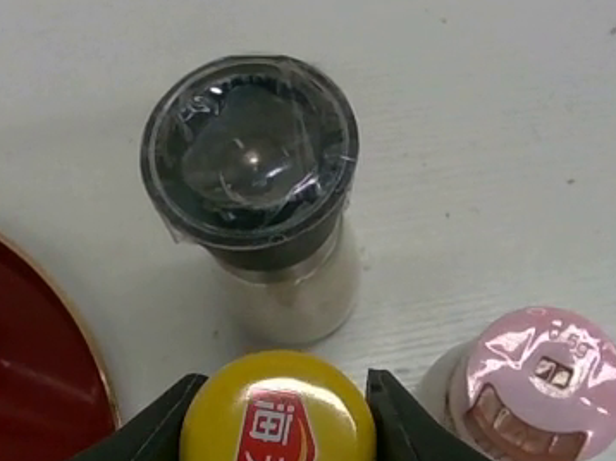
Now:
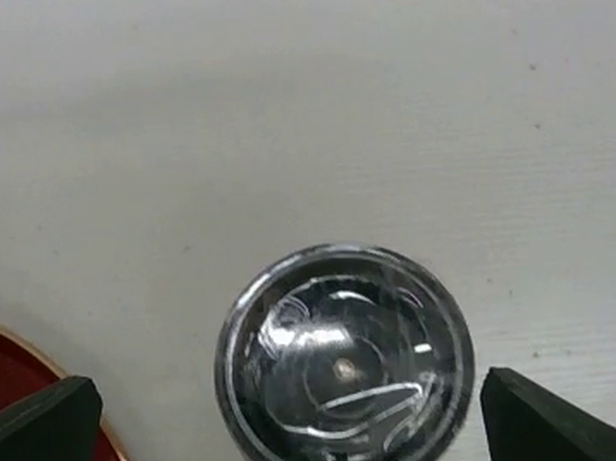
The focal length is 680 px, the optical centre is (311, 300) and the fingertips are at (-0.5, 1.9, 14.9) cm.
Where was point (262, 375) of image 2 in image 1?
[179, 155]
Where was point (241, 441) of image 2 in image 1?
[165, 210]
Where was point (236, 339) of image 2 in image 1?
[158, 131]
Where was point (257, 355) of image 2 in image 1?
[175, 140]
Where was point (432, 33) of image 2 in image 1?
out of view
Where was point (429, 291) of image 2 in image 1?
[320, 85]
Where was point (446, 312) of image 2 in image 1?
[333, 98]
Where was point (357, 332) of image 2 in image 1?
[258, 119]
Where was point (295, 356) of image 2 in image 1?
[207, 138]
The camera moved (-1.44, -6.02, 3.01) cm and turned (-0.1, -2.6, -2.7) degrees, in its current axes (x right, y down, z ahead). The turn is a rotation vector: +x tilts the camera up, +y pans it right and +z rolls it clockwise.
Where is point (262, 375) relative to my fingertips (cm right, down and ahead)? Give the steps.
Same point in image 1: (179, 155)
Lens distortion: small
Corrected for the turn = (179, 155) rotated by (0.1, 2.6, 2.7) degrees = (218, 150)
Parallax in y = 150 − 375 = -225 px
Pixels from centre = 150 − 300 = -150 px
Depth = (focal length × move down − pixels from centre × move ahead) / parallax = (680 × (-6.02) − (-150) × 3.01) / (-225) = (-4093.6 − (-451.5)) / (-225) = -3642.1 / (-225) = 16.2 cm
Right of the camera = (x − centre x) × depth / focal length = (262 − 311) × 16.2 / 680 = -1.2 cm
Down from the camera = (y − centre y) × depth / focal length = (375 − 300) × 16.2 / 680 = 1.8 cm
From the fingertips = (right, down, depth) − fingertips = (-1.2, 1.8, 16.2) − (-0.5, 1.9, 14.9) = (-0.7, -0.1, 1.3) cm
If I closed now, would that point be between the fingertips? maybe
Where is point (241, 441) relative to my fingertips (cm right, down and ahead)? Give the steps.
Same point in image 1: (165, 210)
Lens distortion: small
Corrected for the turn = (165, 210) rotated by (0.1, 2.6, 2.7) degrees = (201, 204)
Parallax in y = 204 − 441 = -237 px
Pixels from centre = 204 − 300 = -96 px
Depth = (focal length × move down − pixels from centre × move ahead) / parallax = (680 × (-6.02) − (-96) × 3.01) / (-237) = (-4093.6 − (-288.96)) / (-237) = -3804.64 / (-237) = 16.1 cm
Right of the camera = (x − centre x) × depth / focal length = (241 − 311) × 16.1 / 680 = -1.7 cm
Down from the camera = (y − centre y) × depth / focal length = (441 − 300) × 16.1 / 680 = 3.3 cm
From the fingertips = (right, down, depth) − fingertips = (-1.7, 3.3, 16.1) − (-0.5, 1.9, 14.9) = (-1.2, 1.4, 1.2) cm
If I closed now, would that point be between the fingertips? maybe
